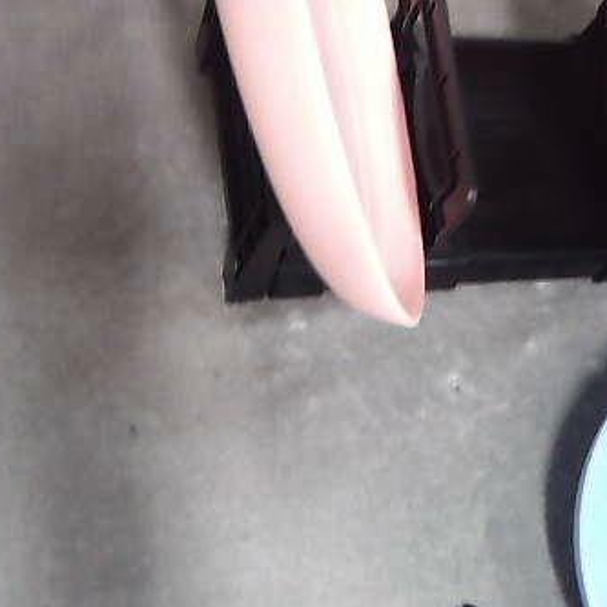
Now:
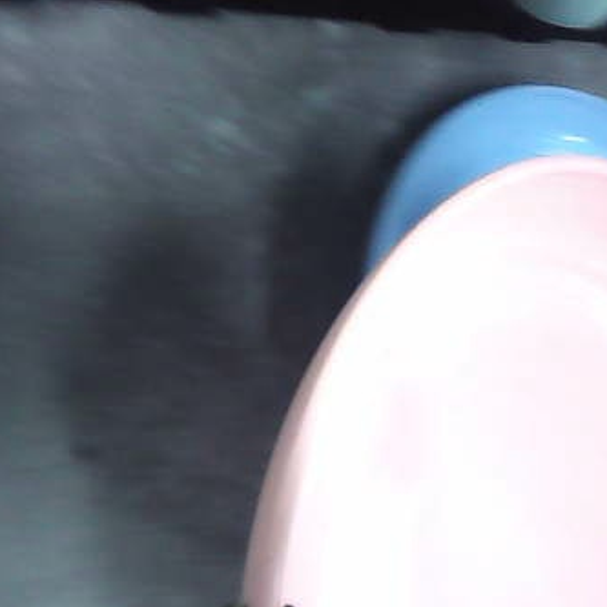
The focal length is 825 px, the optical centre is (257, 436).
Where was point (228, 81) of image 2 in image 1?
[458, 340]
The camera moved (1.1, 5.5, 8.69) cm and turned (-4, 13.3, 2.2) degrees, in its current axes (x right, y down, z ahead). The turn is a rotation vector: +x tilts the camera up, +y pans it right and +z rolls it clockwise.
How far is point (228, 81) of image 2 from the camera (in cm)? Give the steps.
Match in image 1: (458, 340)
Lens distortion: small
Corrected for the turn = (458, 340) rotated by (4, -13.3, -2.2) degrees = (259, 280)
Disparity in y = 280 - 81 = 199 px
Pixels from centre = 280 - 436 = -156 px
Depth = (focal length * move down - pixels from centre * move ahead) / disparity = (825 * 5.5 - (-156) * 8.69) / 199 = (4537.5 - (-1355.64)) / 199 = 5893.14 / 199 = 29.6 cm
